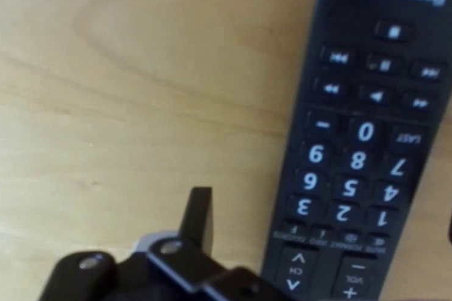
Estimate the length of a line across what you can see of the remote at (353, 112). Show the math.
True size ≈ 4.8 cm
Endpoints: (295, 101), (437, 129)
Size in pixels = √((437 - 295)² + (129 - 101)²) = 145 px
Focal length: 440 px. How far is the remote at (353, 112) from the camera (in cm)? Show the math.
Distance = focal length · true size / size in pixels = 440 · 4.8 / 145 = 14.6 cm
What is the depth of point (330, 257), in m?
0.17
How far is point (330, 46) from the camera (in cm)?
13.7
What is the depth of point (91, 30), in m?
0.16
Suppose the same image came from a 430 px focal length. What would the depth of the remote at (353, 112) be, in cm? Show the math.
Distance = focal length · true size / size in pixels = 430 · 4.8 / 145 = 14.2 cm
